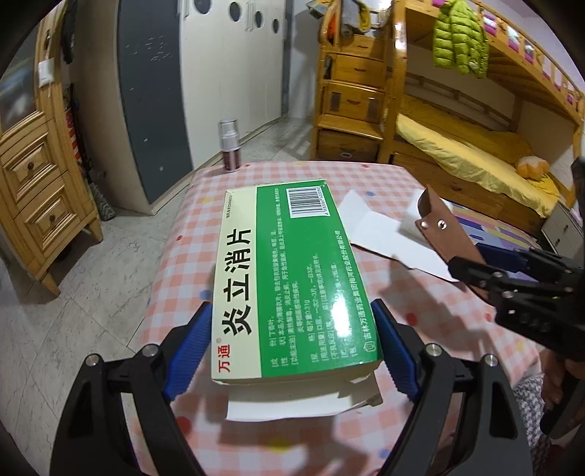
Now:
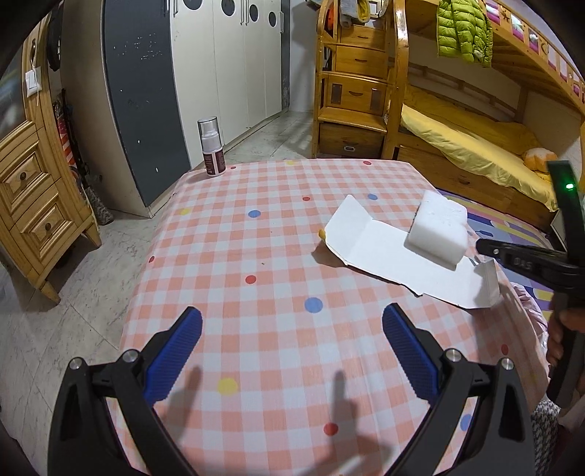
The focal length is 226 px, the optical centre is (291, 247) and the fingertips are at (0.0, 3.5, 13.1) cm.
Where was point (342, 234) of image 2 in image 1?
[345, 221]
